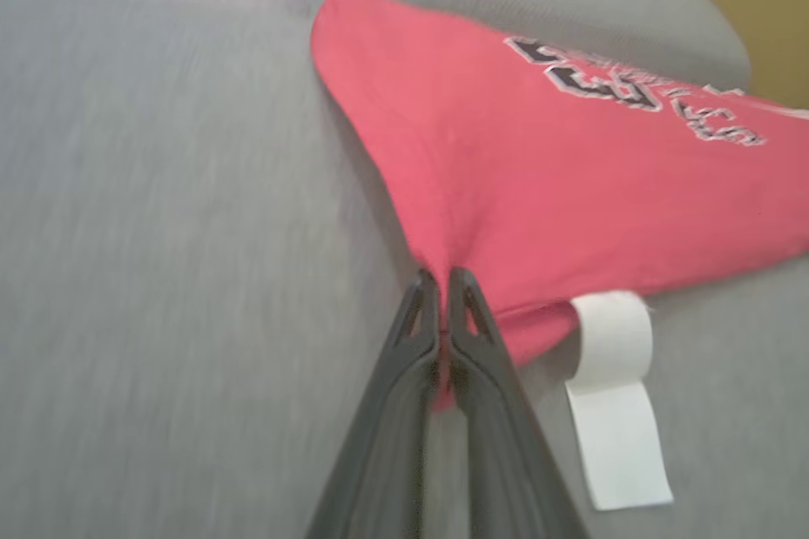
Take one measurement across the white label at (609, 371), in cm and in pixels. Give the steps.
Real span ≈ 5.9 cm
Edges: (600, 295), (627, 507)
Span in pixels = √((627 - 600)² + (507 - 295)²) = 214 px
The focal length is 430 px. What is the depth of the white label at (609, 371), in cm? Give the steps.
Depth = focal length · real span / span in pixels = 430 · 5.9 / 214 = 11.9 cm
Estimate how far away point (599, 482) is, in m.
0.115
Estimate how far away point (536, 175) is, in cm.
18.1
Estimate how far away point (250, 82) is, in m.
0.177
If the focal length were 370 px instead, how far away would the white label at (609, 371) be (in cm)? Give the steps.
Depth = focal length · real span / span in pixels = 370 · 5.9 / 214 = 10.2 cm
